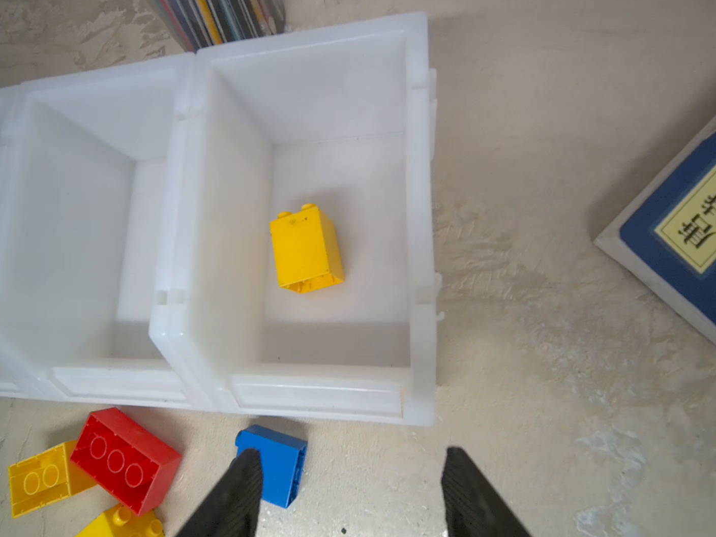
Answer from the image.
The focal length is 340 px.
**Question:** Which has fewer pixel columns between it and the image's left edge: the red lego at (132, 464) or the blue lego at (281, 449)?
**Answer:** the red lego

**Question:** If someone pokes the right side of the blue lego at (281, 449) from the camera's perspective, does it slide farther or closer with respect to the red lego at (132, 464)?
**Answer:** closer

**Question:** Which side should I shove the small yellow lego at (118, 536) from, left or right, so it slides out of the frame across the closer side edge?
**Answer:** right

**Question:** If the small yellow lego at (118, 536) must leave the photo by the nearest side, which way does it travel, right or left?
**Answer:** left

